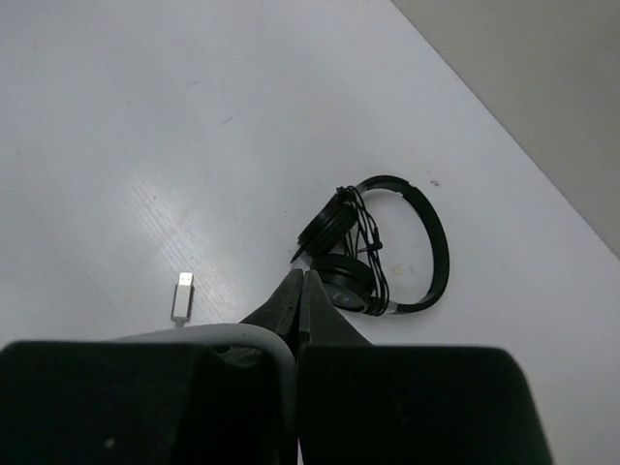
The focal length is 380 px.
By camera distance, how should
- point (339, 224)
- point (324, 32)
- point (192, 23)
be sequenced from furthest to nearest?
1. point (324, 32)
2. point (192, 23)
3. point (339, 224)

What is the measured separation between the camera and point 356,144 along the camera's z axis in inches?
18.63

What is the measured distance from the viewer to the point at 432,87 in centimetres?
52.2

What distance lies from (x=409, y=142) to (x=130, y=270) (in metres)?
0.359

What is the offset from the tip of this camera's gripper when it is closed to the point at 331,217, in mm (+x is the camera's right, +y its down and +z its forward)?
(19, -31, 224)

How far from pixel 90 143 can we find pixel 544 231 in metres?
0.553

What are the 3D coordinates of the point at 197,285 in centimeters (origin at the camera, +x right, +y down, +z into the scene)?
(-12.5, 5.7, 38.9)

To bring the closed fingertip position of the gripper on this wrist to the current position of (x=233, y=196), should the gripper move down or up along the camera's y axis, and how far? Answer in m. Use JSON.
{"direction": "up", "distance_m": 0.057}

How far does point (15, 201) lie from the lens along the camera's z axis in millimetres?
383

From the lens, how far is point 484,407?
0.030 metres

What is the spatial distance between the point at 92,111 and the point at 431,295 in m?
0.428

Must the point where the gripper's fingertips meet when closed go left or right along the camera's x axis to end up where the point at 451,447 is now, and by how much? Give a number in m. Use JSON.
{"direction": "right", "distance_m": 0.016}

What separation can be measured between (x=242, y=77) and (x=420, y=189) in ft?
0.859

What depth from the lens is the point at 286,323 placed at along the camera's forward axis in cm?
9.1

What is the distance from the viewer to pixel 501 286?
1.473 ft

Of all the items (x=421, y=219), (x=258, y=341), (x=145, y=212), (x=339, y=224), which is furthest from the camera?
(x=421, y=219)

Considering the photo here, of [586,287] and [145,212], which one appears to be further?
[586,287]

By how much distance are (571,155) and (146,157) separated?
1.648 feet

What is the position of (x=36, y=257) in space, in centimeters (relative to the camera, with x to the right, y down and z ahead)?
(-27.8, 2.7, 37.0)

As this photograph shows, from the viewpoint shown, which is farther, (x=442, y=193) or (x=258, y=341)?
(x=442, y=193)

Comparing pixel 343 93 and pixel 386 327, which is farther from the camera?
pixel 343 93

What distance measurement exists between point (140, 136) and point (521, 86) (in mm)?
458

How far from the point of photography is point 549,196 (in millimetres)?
500

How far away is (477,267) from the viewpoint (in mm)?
451

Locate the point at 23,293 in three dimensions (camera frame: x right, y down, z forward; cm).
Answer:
(-28.2, 6.1, 35.9)

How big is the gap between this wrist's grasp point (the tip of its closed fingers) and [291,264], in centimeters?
26.6

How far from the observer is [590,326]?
1.486ft
